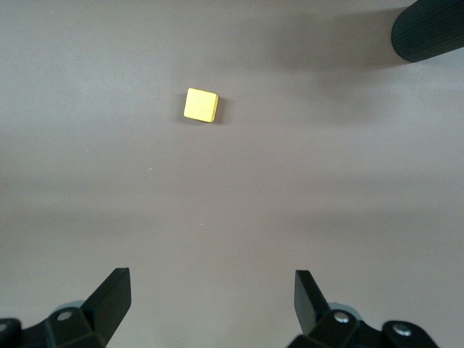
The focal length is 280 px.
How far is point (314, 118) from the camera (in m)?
0.531
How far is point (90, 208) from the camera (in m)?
0.580
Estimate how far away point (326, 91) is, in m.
0.520
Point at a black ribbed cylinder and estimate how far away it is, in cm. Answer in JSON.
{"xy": [428, 30], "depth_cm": 40.2}
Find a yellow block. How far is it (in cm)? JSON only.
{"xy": [201, 103], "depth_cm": 48.6}
